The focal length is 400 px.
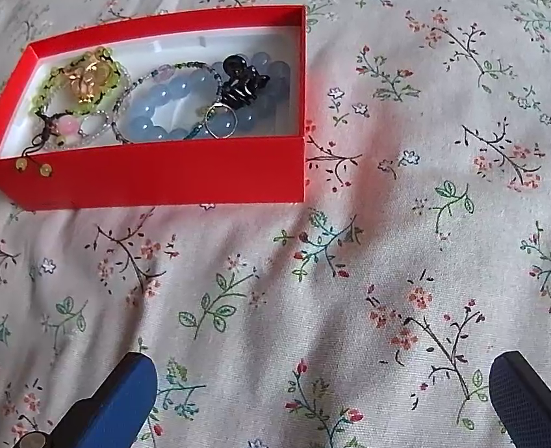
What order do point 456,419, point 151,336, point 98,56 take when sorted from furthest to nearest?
point 98,56, point 151,336, point 456,419

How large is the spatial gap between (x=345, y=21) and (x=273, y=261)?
0.18 meters

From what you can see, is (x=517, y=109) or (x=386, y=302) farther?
(x=517, y=109)

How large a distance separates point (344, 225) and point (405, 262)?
0.04m

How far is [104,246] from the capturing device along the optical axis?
0.667 feet

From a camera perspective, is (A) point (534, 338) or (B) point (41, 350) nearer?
(A) point (534, 338)

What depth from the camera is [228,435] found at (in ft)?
0.53

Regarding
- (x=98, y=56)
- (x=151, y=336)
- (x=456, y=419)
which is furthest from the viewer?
(x=98, y=56)

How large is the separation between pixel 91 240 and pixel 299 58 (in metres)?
0.14

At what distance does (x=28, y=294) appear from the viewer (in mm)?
198

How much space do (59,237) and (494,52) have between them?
1.000 feet

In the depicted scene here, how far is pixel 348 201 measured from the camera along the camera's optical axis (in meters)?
0.20

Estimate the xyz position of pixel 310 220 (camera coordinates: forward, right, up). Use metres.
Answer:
(0.197, 0.017, 0.002)

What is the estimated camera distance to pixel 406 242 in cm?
18.5

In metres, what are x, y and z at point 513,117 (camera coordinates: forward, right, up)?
(0.212, 0.146, 0.069)

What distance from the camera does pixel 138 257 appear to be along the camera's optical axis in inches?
7.81

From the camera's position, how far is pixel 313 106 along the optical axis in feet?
0.76

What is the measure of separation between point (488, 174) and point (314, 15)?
0.529ft

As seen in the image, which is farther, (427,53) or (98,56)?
(427,53)

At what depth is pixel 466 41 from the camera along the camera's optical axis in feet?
0.77

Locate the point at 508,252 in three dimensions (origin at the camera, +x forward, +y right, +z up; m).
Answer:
(0.178, 0.118, -0.014)

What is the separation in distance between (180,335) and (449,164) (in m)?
0.17

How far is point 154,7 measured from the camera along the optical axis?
0.27 meters
